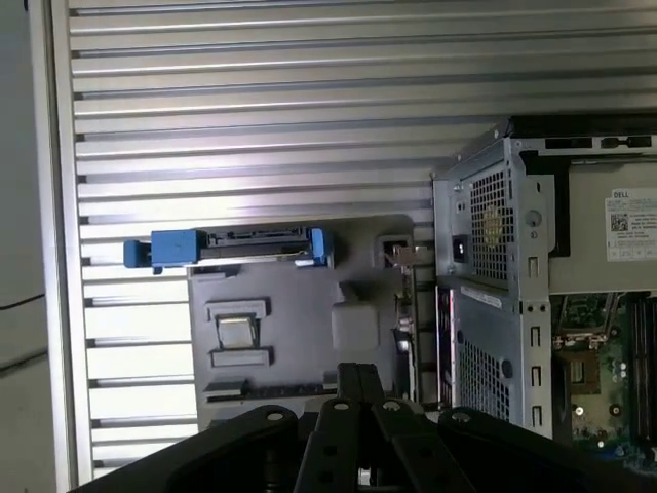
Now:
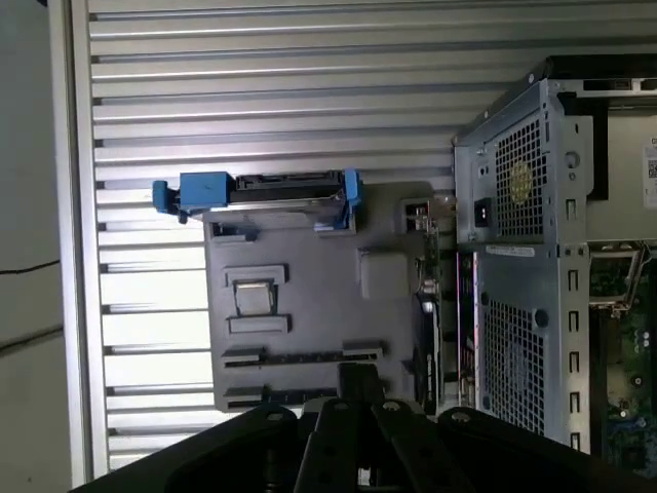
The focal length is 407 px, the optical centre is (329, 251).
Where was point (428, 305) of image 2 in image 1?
[404, 344]
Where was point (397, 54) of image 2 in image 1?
[377, 89]
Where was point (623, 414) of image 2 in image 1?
[601, 444]
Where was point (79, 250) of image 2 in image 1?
[64, 288]
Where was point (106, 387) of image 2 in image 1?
[91, 419]
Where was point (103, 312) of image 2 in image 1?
[88, 346]
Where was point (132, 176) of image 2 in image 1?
[116, 211]
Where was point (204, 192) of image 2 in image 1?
[175, 250]
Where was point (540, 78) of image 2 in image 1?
[503, 135]
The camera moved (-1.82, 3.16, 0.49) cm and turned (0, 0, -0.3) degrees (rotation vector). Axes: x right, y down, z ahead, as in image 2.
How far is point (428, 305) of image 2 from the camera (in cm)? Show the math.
Match in image 1: (404, 344)
Lens distortion: small
With the camera's turn undone = (404, 344) rotated by (0, 0, 0.3) degrees = (404, 344)
Parallax in y = 344 - 305 = 39 px
Pixels from centre = 344 - 251 = 93 px
Depth = (focal length * move down - pixels from centre * move ahead) / parallax = (407 * 3.16 - 93 * 0.49) / 39 = (1286.12 - 45.57) / 39 = 1240.55 / 39 = 31.8 cm
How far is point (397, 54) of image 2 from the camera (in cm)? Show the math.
Match in image 1: (377, 89)
Lens distortion: small
With the camera's turn undone = (377, 89) rotated by (0, 0, 0.3) degrees = (378, 89)
Parallax in y = 89 - 54 = 35 px
Pixels from centre = 89 - 251 = -162 px
Depth = (focal length * move down - pixels from centre * move ahead) / parallax = (407 * 3.16 - (-162) * 0.49) / 35 = (1286.12 - (-79.38)) / 35 = 1365.5 / 35 = 39.0 cm
